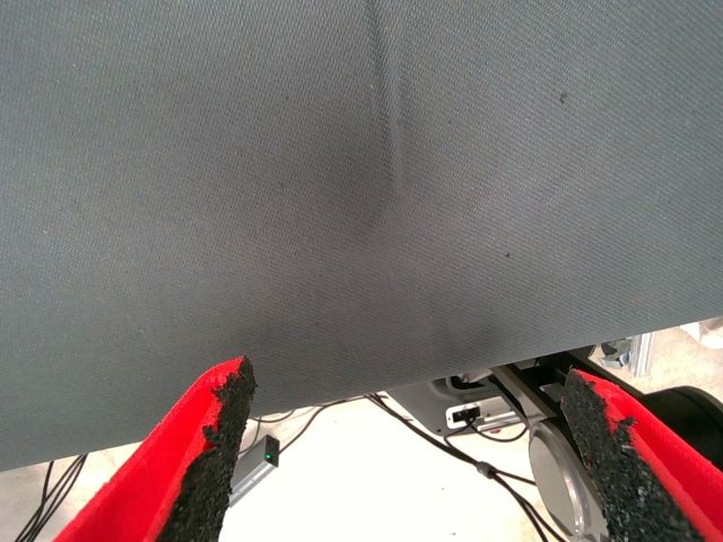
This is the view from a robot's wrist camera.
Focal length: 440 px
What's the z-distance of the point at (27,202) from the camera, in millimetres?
About 107 millimetres
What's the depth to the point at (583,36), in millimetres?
About 109 millimetres
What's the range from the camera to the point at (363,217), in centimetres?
About 12.1 centimetres
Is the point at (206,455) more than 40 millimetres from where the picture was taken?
Yep
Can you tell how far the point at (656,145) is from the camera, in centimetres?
About 12.3 centimetres
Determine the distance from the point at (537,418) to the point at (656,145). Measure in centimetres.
About 48.4 centimetres
